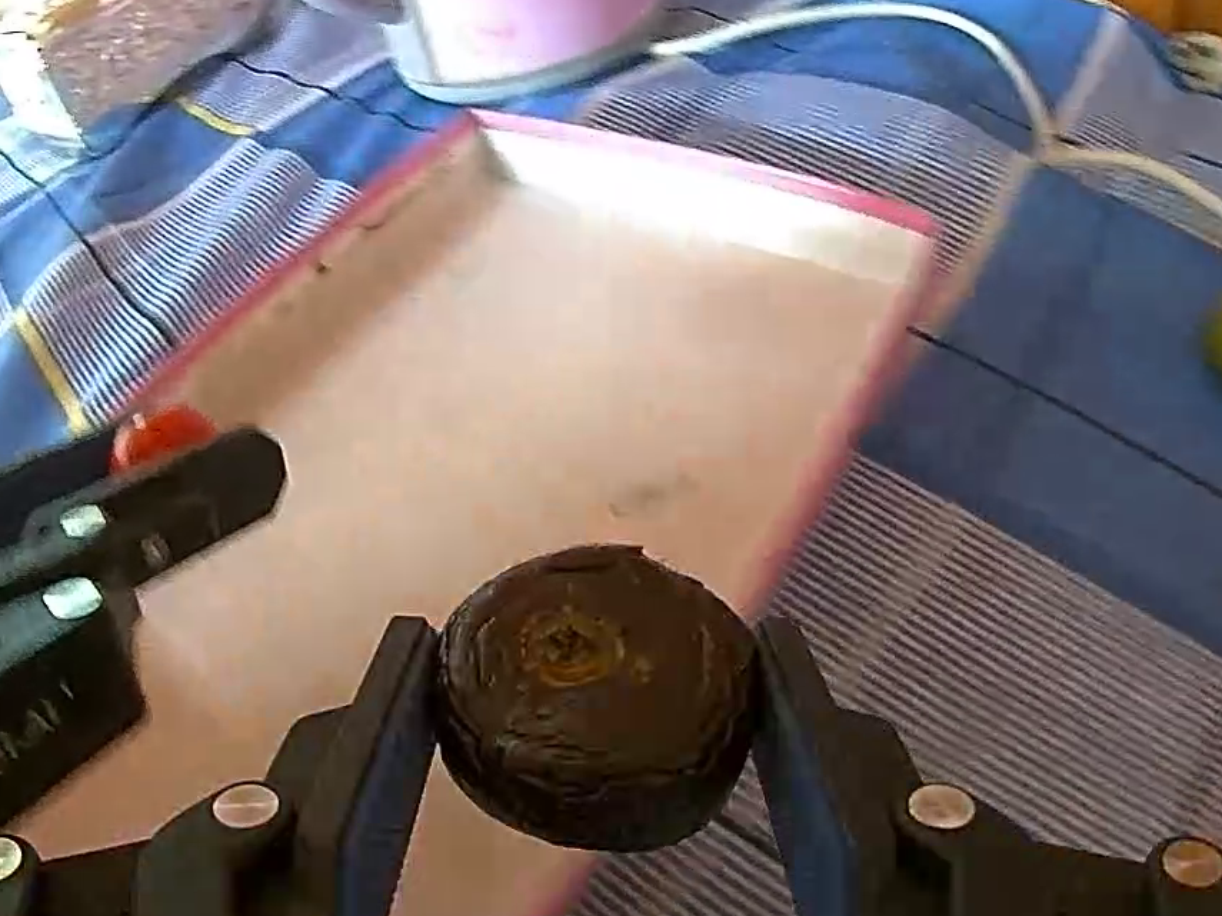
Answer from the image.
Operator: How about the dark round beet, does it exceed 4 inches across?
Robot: no
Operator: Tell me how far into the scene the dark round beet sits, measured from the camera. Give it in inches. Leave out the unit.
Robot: 3.9
